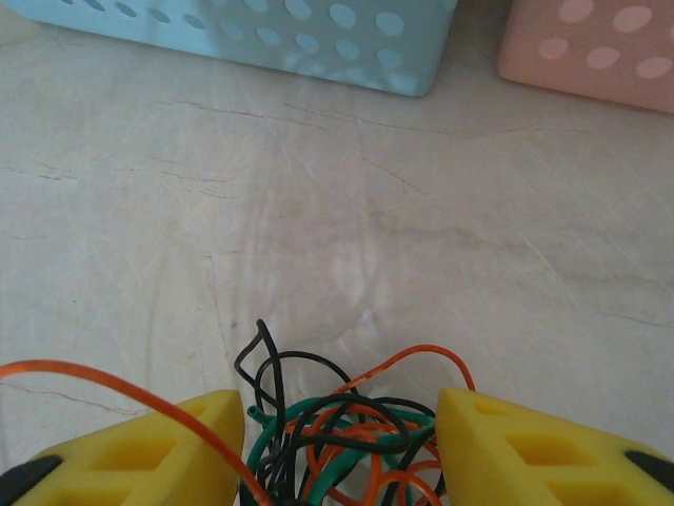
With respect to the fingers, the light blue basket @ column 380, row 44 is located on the right.
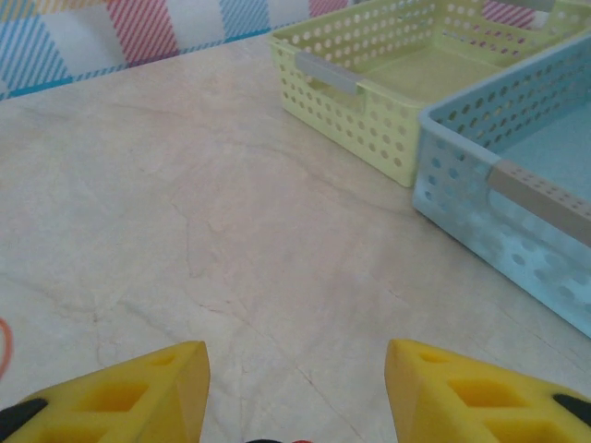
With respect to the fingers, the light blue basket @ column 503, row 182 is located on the right.
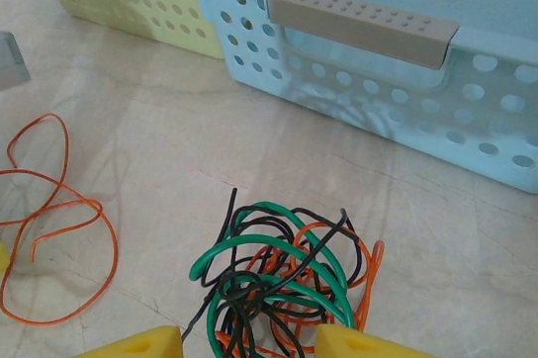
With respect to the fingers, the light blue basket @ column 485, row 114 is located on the right.
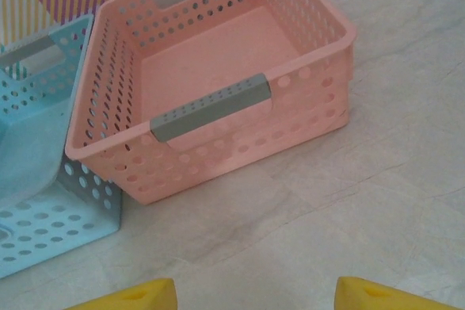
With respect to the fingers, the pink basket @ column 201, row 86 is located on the left.
